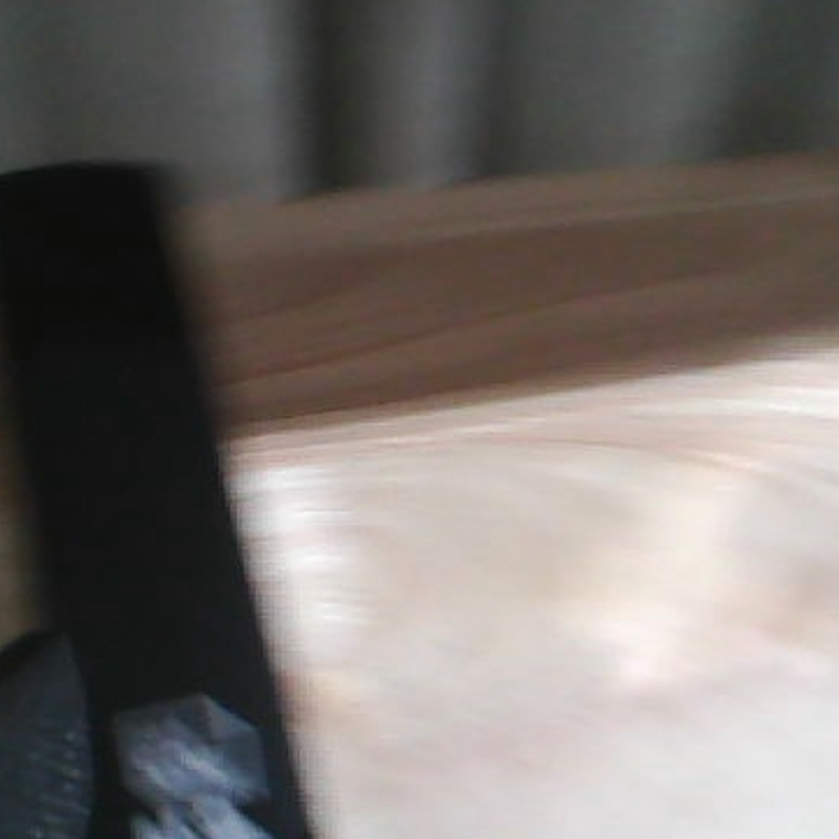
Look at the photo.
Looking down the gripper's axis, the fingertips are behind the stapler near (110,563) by 0.056 m.
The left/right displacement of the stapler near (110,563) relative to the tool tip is 0.059 m left.
